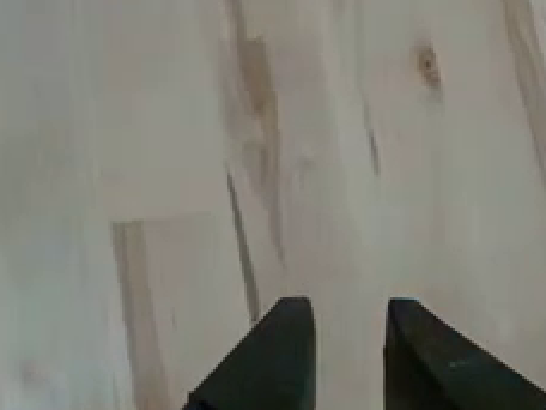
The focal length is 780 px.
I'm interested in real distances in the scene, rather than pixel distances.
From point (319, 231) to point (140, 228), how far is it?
64mm

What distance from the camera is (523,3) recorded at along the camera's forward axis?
0.31m

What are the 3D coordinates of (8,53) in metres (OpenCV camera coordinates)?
(-0.097, -0.055, 0.289)

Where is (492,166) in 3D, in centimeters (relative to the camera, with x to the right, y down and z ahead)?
(8.4, -1.5, 29.6)

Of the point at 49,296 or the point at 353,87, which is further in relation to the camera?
the point at 353,87

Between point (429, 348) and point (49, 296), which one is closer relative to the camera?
point (429, 348)

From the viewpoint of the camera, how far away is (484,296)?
11.22 inches

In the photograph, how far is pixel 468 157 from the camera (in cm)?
29.6

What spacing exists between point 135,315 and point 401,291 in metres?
0.10

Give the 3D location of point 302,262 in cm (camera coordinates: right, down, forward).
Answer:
(1.1, 2.1, 28.2)

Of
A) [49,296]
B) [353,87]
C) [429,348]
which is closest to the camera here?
[429,348]

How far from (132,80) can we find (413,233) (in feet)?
0.39

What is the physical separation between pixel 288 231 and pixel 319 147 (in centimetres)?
3.4

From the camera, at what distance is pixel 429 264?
286 millimetres

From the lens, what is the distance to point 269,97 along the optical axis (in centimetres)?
29.5

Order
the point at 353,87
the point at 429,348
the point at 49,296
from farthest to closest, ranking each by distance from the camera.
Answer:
1. the point at 353,87
2. the point at 49,296
3. the point at 429,348

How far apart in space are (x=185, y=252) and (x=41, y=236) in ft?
0.17

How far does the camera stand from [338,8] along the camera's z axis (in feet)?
1.00

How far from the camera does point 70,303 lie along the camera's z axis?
0.27 m

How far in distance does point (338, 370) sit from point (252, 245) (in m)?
0.05

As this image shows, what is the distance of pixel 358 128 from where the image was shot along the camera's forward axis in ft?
0.97

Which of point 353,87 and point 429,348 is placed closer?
point 429,348

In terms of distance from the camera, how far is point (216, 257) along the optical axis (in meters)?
0.28
